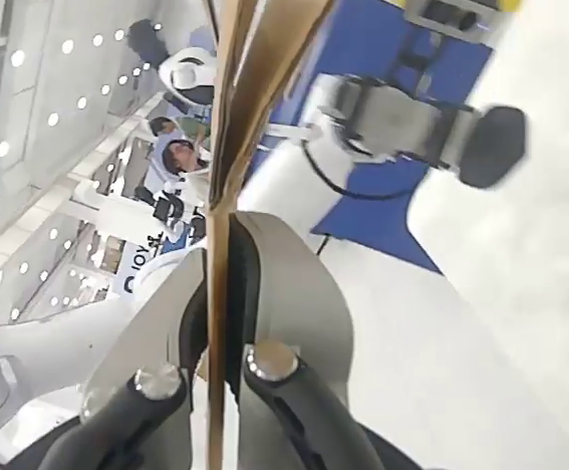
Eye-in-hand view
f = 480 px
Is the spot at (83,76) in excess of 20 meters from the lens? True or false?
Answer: False.
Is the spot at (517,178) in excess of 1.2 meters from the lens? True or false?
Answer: False.
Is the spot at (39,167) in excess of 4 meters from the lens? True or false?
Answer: True.
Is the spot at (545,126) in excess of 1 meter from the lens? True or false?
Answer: False.
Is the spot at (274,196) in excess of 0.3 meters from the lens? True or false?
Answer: True.
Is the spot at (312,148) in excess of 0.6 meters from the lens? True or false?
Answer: False.
